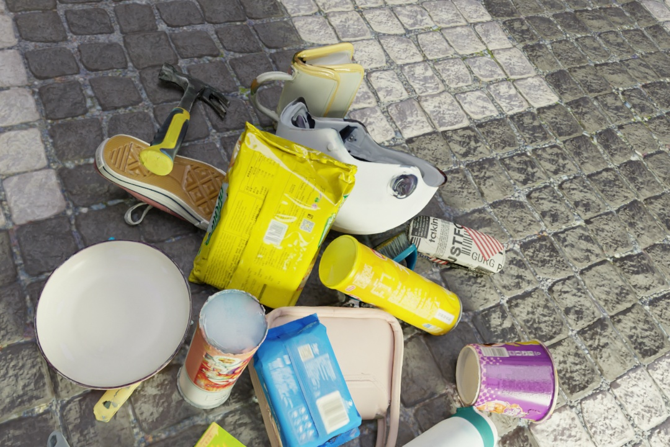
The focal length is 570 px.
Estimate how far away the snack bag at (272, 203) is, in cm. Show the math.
Edge pixels: (281, 137), (218, 289)
Physical span parallel to the image plane: about 21.4 cm
Span in pixels = sqrt((281 - 218)^2 + (289 - 137)^2) = 165 px
Depth = focal length * physical span / span in pixels = 570 * 21.4 / 165 = 73.9 cm
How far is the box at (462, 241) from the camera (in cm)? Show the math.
Edge pixels: (407, 230), (505, 260)
Physical span parallel to the image plane: about 16.1 cm
Span in pixels = sqrt((505 - 407)^2 + (260 - 230)^2) = 102 px
Depth = focal length * physical span / span in pixels = 570 * 16.1 / 102 = 90.0 cm
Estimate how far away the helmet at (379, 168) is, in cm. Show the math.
Edge pixels: (279, 114), (429, 202)
Physical span parallel to the image plane: about 25.7 cm
Span in pixels = sqrt((429 - 279)^2 + (202 - 114)^2) = 174 px
Depth = focal length * physical span / span in pixels = 570 * 25.7 / 174 = 84.2 cm
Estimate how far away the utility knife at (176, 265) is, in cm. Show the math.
Edge pixels: (110, 237), (193, 323)
Physical span parallel to the image plane: about 16.2 cm
Span in pixels = sqrt((193 - 110)^2 + (323 - 237)^2) = 120 px
Depth = focal length * physical span / span in pixels = 570 * 16.2 / 120 = 77.0 cm
